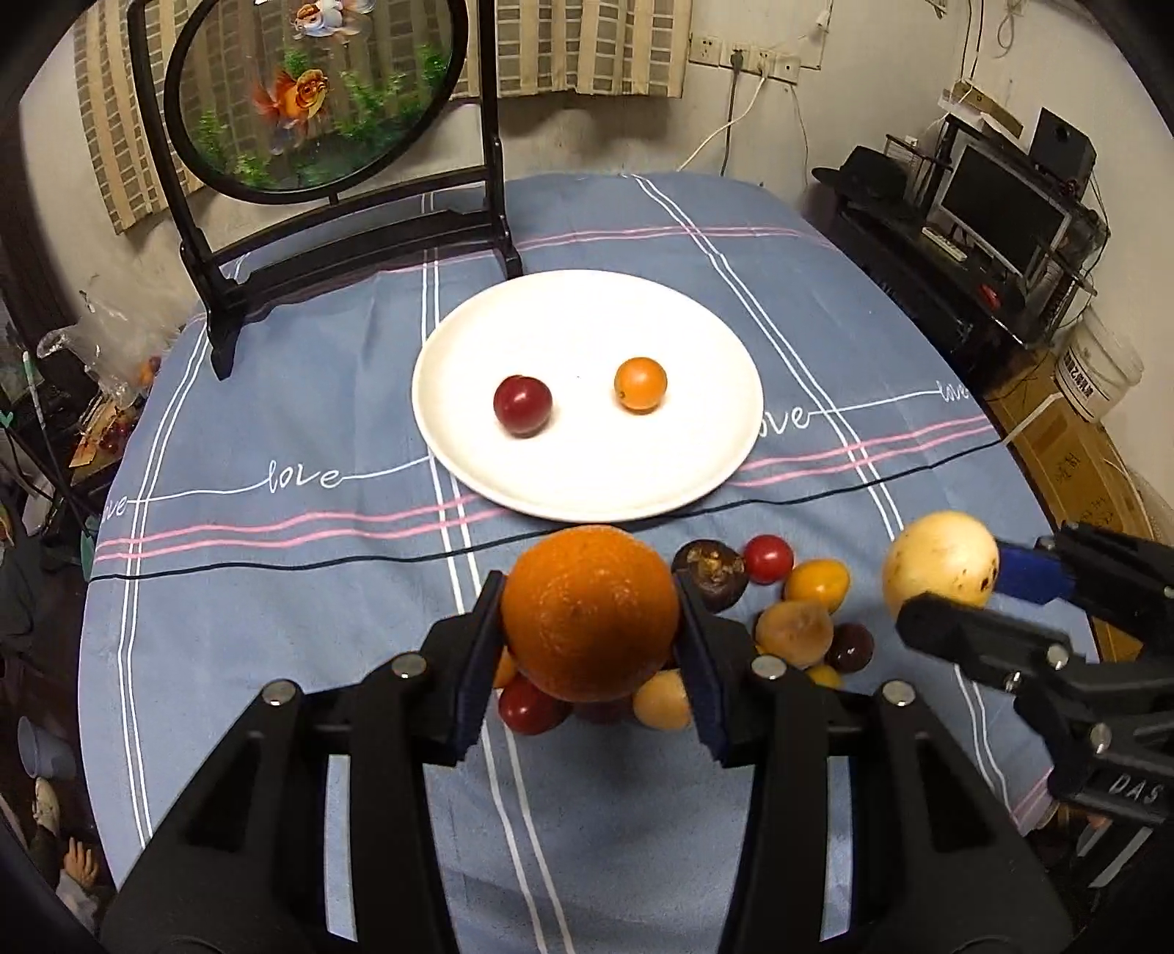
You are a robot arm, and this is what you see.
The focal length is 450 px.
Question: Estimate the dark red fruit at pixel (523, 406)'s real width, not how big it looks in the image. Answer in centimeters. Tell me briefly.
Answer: I'd put it at 3.9 cm.

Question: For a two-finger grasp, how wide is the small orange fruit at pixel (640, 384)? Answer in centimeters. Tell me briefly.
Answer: roughly 3.7 cm

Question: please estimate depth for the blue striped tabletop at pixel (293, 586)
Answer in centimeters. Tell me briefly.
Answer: The blue striped tabletop sits about 24.2 cm away.

